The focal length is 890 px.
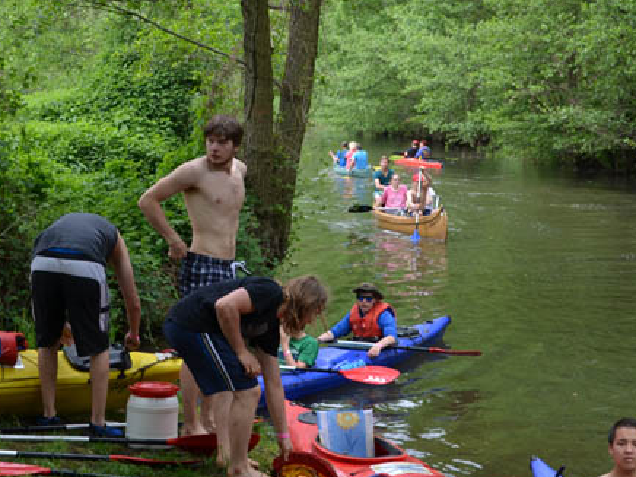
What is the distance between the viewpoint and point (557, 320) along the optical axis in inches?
414

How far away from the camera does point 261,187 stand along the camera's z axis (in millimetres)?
9234

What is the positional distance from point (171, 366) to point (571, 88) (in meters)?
22.4

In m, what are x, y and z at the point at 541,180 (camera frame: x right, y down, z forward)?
(7.03, -1.83, 27.64)

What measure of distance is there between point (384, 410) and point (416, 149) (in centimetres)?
2080

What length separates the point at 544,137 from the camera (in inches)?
1094

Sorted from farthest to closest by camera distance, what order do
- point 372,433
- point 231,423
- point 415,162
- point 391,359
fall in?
1. point 415,162
2. point 391,359
3. point 372,433
4. point 231,423

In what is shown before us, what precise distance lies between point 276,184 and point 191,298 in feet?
16.7

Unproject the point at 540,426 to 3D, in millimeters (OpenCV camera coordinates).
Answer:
(1733, 1465, 6907)

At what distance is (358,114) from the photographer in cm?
4450

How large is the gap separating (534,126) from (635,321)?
17.9m

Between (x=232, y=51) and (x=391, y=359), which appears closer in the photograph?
(x=391, y=359)

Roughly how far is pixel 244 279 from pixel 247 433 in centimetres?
78

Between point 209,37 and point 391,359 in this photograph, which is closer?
point 391,359

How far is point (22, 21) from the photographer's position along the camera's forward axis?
268 inches

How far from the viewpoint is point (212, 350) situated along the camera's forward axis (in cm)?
429

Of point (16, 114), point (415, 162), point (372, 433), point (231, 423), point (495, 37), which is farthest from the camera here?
point (495, 37)

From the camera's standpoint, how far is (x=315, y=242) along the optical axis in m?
16.1

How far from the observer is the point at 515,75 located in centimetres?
2649

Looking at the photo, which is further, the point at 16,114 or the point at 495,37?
the point at 495,37

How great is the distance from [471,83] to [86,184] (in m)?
25.5

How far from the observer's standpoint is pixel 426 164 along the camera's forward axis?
18958 millimetres

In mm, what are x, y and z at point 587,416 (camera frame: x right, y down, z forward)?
(2176, 1438, 7153)
